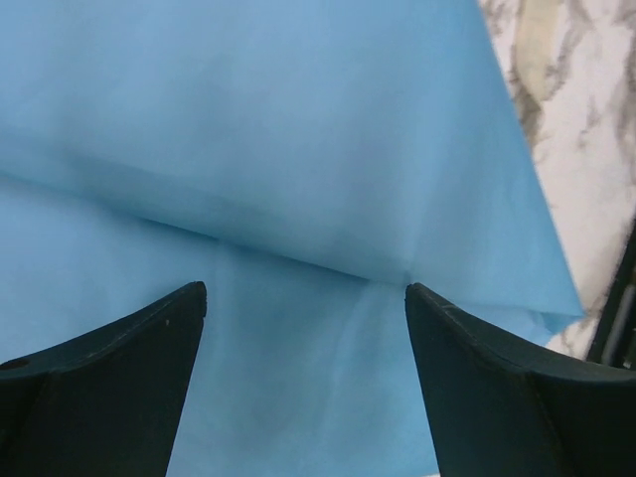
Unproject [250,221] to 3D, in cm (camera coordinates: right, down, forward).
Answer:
(-2.8, -0.9, 15.9)

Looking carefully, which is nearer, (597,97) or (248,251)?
(248,251)

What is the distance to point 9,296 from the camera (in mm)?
128

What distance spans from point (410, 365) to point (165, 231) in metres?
0.139

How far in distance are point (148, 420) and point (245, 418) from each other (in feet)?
0.252

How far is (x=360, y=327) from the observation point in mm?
191

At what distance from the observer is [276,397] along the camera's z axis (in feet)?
0.583

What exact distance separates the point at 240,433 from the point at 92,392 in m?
0.108

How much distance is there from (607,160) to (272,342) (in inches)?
10.11

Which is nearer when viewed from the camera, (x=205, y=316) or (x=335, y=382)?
(x=205, y=316)

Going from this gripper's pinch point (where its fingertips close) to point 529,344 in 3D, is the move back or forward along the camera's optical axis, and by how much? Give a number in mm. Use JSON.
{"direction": "back", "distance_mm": 62}

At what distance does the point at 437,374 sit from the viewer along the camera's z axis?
0.113 metres

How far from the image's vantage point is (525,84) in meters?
0.246

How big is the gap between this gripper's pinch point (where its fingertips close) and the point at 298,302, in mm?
28

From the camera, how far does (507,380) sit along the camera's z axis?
0.070m

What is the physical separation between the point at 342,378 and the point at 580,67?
0.251 m

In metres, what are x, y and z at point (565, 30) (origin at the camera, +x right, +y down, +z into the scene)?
(0.159, -0.138, 0.250)

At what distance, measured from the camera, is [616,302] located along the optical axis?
27.6cm

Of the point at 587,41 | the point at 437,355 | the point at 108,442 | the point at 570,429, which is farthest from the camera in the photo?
the point at 587,41

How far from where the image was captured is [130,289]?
14.6 centimetres

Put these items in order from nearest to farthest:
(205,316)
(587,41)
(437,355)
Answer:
(437,355)
(205,316)
(587,41)

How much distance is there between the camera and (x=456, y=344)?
0.096 meters

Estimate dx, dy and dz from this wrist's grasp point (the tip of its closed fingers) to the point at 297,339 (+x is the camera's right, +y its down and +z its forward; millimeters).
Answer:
(-4, 25, 29)

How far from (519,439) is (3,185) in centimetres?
16.0

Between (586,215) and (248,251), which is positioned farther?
(586,215)

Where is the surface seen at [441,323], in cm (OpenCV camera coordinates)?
(3.4, 2.2, 10.8)

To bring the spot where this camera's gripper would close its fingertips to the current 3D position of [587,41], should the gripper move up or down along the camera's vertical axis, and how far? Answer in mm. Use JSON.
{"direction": "up", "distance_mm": 152}
